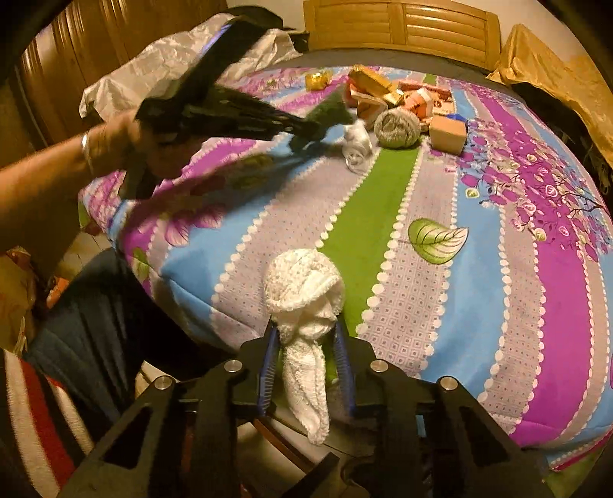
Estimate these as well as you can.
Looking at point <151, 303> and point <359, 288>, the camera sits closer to point <359, 288>.
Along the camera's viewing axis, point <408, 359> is 11.4 centimetres out.
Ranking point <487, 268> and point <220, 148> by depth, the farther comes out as point <220, 148>.
